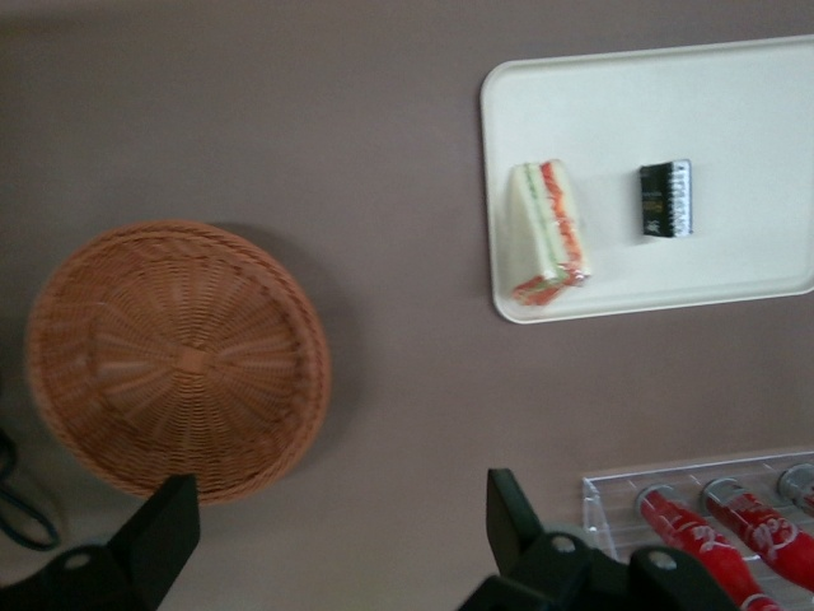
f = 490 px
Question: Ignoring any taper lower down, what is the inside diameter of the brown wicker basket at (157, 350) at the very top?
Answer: Approx. 27.6 centimeters.

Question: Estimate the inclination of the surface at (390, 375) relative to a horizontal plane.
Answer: Approx. 0°.

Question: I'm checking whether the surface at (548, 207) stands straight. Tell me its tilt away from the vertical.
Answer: Approx. 40°.

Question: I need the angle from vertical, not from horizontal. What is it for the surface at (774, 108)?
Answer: Approx. 90°.

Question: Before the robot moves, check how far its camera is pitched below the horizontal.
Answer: Approx. 79°.

